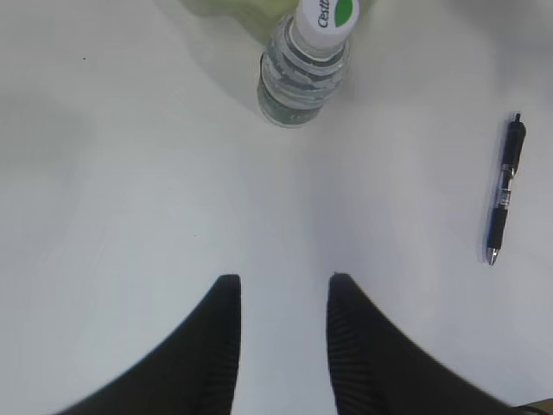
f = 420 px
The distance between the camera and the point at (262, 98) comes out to 35.2 cm.
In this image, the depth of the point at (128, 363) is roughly 37.5 cm.
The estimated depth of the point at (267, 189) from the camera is 39.3 cm.
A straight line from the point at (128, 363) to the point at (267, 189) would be 19.5 cm long.
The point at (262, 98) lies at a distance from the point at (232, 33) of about 8.8 cm.
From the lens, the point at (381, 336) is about 8.5 cm away.
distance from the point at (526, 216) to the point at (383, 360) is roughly 40.4 cm
